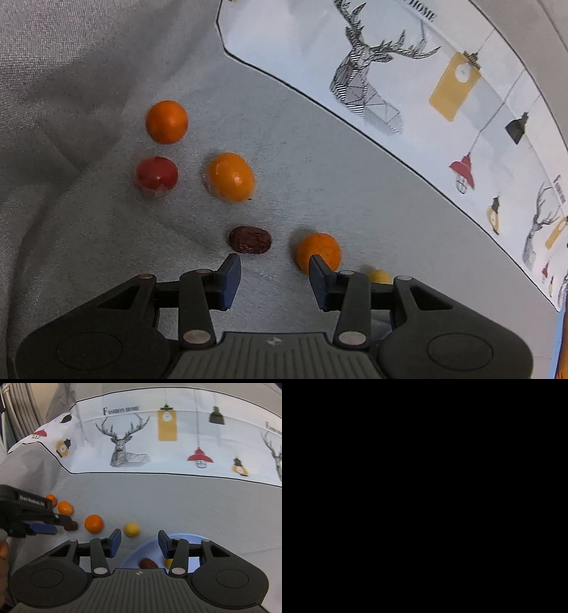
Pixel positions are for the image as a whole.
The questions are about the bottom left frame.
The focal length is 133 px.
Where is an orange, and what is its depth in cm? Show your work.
Position in the image: (94, 524)
Endpoints: (94, 514), (94, 534)
Size in pixels = 534 - 514 = 20 px
Physical size ≈ 3.8 cm
Depth = focal length · physical size / size in pixels = 133 · 3.8 / 20 = 25.3 cm
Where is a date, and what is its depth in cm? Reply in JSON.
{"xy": [147, 563], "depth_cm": 18.9}
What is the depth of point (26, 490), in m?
0.256
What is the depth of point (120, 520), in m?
0.270
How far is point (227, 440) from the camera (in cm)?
32.8
